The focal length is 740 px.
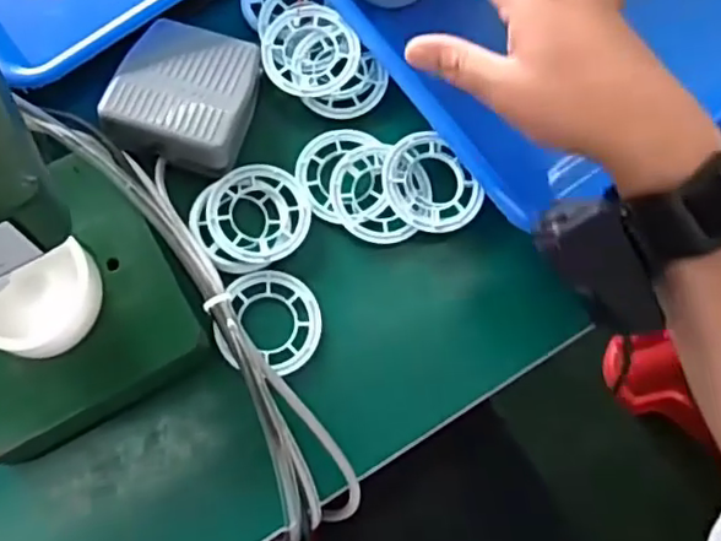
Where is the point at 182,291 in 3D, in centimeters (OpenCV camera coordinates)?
(-9.0, 1.0, 36.4)

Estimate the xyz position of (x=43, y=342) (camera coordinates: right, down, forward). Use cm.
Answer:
(-14.8, 3.3, 33.4)

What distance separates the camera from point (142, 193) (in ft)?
1.228

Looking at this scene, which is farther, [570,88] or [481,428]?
[481,428]

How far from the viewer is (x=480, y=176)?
41.4 centimetres

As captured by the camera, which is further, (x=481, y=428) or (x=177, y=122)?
(x=481, y=428)

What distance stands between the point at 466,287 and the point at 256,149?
160 mm

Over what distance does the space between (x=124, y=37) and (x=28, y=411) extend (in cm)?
21.8

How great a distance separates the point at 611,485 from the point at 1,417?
0.447m

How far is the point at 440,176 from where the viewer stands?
432mm

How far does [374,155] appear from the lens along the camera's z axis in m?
0.433

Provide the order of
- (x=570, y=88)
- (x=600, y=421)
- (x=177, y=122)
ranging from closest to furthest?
(x=570, y=88) → (x=177, y=122) → (x=600, y=421)

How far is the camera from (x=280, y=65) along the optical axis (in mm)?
434

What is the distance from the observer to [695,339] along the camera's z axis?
0.382 metres

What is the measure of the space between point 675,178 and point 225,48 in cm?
24.7

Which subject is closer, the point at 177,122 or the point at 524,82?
the point at 524,82

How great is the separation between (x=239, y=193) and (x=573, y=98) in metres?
0.182

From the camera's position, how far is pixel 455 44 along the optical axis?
0.363m

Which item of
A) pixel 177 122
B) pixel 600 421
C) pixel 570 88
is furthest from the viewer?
pixel 600 421

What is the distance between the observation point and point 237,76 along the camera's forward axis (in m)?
0.416

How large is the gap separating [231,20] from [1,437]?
0.277 metres

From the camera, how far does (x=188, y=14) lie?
0.447 m

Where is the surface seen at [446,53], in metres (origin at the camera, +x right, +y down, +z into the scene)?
(0.041, -0.107, 0.363)
